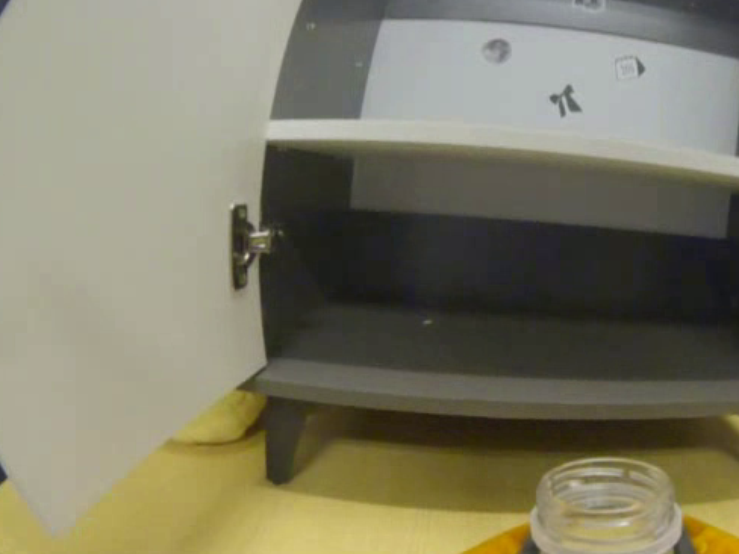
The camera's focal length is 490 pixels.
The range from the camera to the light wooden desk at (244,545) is 35 cm.
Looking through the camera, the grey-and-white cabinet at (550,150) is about 29 cm away.
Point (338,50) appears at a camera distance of 49 cm.
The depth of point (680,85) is 50 cm.
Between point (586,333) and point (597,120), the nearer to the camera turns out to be point (586,333).
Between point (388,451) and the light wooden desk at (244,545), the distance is 20 cm.
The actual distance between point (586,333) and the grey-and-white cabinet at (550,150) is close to 26 cm.
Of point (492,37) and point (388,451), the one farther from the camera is point (492,37).
